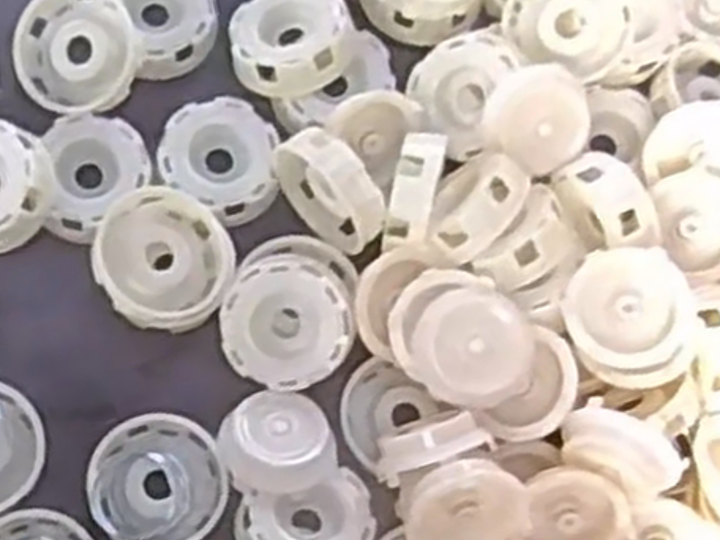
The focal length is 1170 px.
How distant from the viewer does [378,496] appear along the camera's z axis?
20.48 inches

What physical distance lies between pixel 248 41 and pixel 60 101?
96 mm

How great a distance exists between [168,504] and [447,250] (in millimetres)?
169

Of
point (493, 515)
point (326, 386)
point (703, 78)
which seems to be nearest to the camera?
point (493, 515)

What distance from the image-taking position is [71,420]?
20.91 inches

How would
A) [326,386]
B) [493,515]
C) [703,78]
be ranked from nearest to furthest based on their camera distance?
[493,515]
[326,386]
[703,78]

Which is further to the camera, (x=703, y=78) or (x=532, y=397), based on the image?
(x=703, y=78)

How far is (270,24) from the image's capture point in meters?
0.585

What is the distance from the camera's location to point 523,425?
0.525 meters

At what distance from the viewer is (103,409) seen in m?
0.534

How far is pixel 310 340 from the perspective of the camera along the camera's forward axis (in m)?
0.525

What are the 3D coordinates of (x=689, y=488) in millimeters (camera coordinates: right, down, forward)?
(145, 97, 529)

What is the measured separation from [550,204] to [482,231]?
0.035 metres

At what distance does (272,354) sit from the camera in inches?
20.66

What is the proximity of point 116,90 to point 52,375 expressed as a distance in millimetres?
142

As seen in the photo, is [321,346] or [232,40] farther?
[232,40]

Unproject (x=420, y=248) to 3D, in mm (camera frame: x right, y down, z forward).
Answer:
(27, -9, 533)

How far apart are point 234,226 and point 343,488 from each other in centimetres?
14.1

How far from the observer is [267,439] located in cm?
51.6

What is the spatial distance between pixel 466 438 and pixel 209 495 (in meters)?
0.119

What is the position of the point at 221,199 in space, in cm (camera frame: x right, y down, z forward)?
(-6.6, -3.3, 55.6)

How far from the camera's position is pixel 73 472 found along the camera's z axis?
51.7cm

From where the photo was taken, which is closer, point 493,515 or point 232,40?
point 493,515
